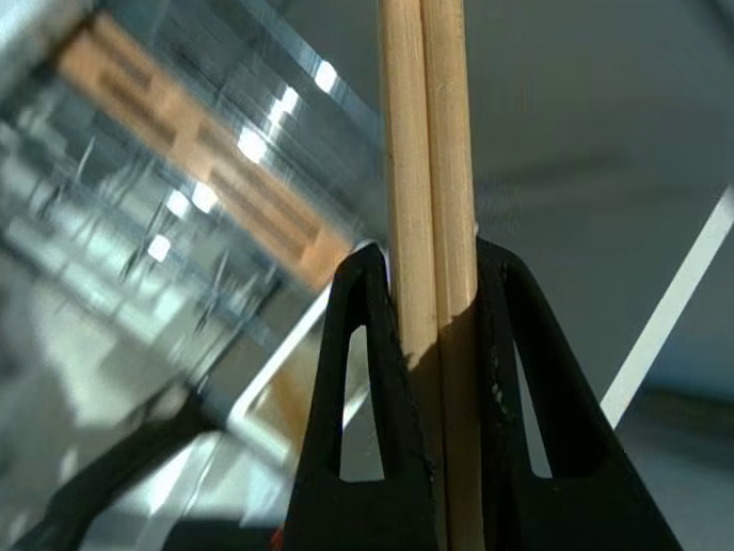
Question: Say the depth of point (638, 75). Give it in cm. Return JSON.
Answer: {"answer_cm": 44.8}

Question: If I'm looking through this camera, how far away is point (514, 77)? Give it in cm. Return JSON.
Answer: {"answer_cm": 51.3}

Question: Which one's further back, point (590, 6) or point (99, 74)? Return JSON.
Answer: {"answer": "point (99, 74)"}

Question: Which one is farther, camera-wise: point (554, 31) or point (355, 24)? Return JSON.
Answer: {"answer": "point (355, 24)"}

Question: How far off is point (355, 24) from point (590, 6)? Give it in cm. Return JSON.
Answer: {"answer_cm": 20.6}

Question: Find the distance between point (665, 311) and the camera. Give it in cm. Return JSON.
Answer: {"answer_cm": 37.7}

